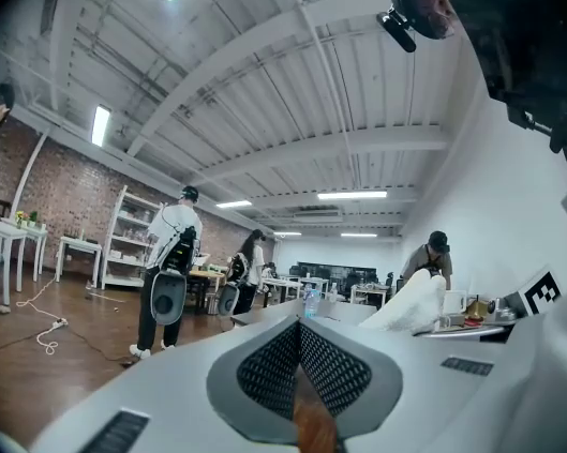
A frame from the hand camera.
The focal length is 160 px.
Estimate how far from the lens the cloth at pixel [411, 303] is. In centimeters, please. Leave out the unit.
16.1
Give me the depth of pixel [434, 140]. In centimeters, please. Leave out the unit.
136.5
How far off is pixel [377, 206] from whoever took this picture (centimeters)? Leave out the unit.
401.9
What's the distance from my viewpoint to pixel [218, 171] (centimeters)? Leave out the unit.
315.4
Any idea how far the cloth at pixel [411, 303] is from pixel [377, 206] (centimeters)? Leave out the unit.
460.9
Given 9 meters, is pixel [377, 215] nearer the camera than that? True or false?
true
